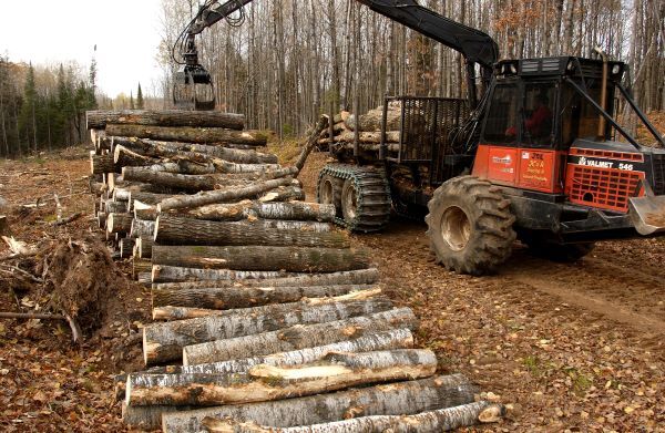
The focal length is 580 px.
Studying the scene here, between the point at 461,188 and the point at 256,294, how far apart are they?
394 centimetres

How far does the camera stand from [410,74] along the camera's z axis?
3089 centimetres

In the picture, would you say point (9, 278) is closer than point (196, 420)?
No

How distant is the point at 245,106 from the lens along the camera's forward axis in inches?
1893

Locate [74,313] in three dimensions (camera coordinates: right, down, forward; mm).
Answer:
(-2779, 1052, 6270)

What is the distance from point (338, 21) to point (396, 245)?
3273cm

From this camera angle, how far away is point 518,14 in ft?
69.1

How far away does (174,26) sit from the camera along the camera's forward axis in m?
50.0

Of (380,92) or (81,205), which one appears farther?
(380,92)

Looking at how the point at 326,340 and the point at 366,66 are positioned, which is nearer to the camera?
the point at 326,340

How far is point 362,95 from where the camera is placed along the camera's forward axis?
3822 cm

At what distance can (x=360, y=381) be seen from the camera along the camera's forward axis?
197 inches

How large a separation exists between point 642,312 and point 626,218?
45.3 inches

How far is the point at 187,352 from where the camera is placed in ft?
16.5

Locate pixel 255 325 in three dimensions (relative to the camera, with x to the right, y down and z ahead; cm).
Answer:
(-74, 105, 561)

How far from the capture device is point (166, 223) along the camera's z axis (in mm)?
6832

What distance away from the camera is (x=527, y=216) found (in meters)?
8.27

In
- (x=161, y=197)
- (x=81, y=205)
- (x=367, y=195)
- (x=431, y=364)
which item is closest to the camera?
(x=431, y=364)

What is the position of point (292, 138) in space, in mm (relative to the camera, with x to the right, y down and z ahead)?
(-2231, -4280, 32062)

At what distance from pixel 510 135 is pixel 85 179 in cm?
1625

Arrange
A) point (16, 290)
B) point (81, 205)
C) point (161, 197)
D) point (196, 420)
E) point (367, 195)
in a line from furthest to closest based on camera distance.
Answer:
point (81, 205), point (367, 195), point (161, 197), point (16, 290), point (196, 420)

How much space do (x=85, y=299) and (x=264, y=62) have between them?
39933 millimetres

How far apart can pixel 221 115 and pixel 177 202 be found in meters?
4.85
